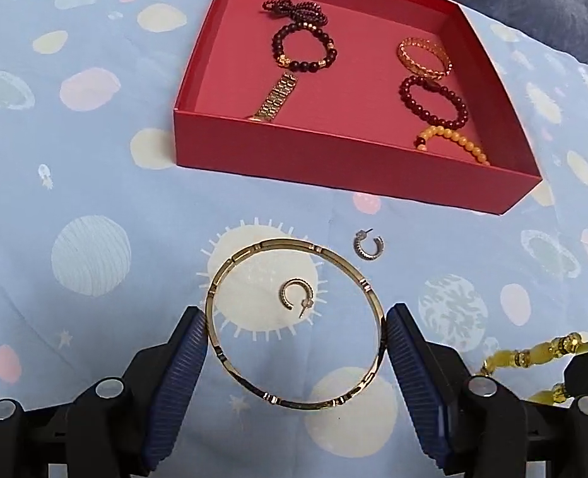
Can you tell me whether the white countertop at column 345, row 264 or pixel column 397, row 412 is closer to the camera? not found
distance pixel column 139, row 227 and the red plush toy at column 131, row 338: not visible
At which pixel can you see the red open box, and how far away, in cm? column 356, row 170, 22.5 cm
Point to a light blue planet-print cloth. column 9, row 192
